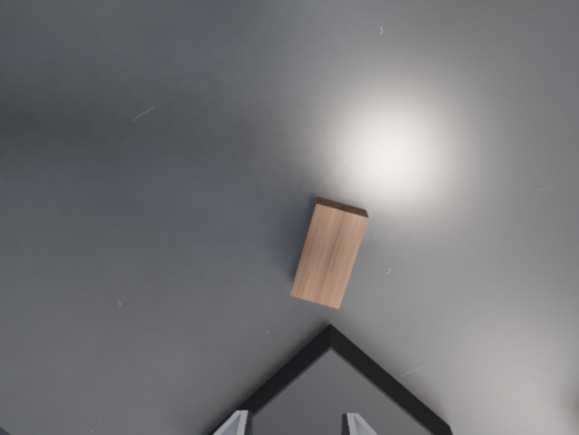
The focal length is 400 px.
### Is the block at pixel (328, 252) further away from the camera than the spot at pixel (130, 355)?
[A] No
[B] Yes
A

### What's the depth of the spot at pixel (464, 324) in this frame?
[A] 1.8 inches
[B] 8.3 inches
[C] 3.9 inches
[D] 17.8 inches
B

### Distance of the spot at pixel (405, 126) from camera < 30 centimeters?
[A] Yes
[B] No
A

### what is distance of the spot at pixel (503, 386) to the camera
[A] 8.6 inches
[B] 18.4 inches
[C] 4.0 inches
A

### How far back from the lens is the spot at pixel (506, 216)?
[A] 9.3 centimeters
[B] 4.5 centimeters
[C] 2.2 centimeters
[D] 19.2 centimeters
D

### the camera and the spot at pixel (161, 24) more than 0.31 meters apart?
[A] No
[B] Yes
A

